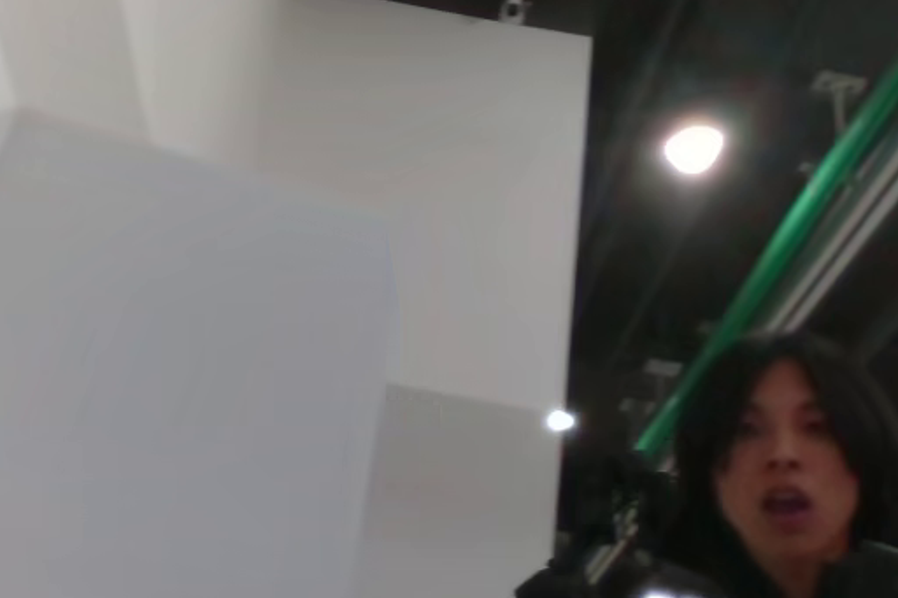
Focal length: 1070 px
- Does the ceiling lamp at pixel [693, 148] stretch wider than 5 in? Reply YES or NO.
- YES
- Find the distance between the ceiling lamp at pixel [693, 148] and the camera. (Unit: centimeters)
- From where the picture was taken, the ceiling lamp at pixel [693, 148] is about 398 cm away.
